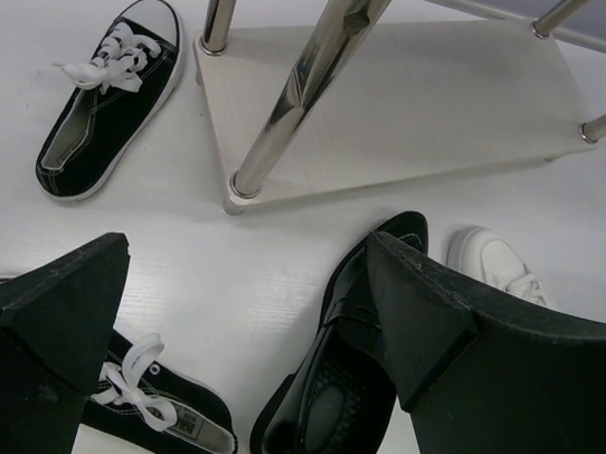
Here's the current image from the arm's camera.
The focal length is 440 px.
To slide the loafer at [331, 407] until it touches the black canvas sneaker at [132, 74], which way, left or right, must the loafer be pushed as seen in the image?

left

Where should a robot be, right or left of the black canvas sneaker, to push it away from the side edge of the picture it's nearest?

left

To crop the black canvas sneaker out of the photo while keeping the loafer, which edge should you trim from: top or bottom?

top

